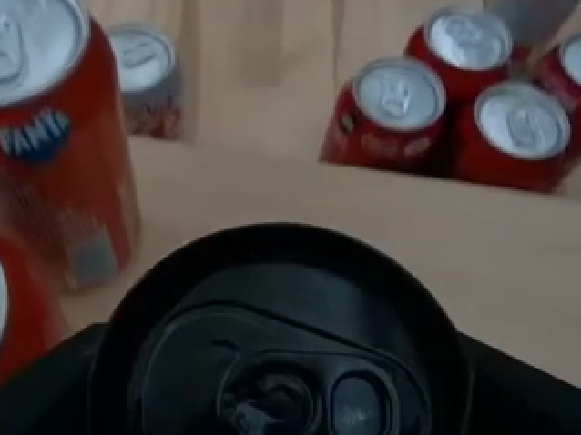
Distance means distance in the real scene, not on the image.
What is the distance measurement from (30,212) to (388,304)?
13.3 centimetres

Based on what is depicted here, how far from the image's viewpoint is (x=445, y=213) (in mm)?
297

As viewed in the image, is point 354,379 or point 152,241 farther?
point 152,241

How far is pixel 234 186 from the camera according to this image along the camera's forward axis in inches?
11.41

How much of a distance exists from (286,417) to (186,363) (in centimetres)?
1.6

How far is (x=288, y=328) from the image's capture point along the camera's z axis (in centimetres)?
8.6

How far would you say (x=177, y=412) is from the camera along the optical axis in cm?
8.1

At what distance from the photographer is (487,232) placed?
0.970 feet

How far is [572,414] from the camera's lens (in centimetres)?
7.4

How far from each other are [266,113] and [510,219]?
0.805ft

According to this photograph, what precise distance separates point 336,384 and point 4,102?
0.116 meters

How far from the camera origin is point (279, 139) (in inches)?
18.96

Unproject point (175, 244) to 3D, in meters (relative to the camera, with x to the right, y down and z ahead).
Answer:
(-0.054, 0.013, 0.269)

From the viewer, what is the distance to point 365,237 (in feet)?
0.937

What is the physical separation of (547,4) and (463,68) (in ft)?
0.440

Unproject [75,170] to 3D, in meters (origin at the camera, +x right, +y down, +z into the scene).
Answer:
(-0.066, -0.015, 0.176)

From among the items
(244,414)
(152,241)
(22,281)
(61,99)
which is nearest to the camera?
(244,414)

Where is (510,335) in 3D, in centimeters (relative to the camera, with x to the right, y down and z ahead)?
(9.6, 5.3, 27.2)

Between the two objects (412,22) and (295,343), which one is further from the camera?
(412,22)

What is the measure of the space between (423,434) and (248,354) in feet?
0.087

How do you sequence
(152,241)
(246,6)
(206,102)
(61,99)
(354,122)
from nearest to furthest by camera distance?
(61,99)
(152,241)
(354,122)
(206,102)
(246,6)

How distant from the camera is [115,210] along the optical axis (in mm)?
216

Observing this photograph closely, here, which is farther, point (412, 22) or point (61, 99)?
point (412, 22)
